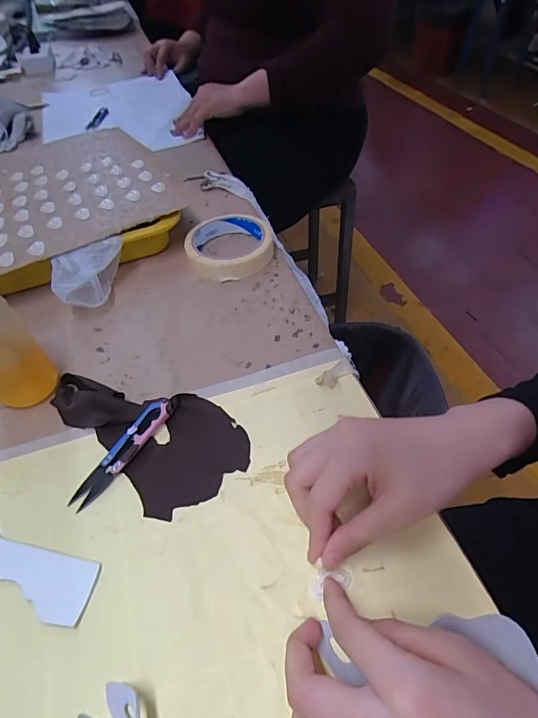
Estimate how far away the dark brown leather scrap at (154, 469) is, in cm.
34.4
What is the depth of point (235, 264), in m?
0.48
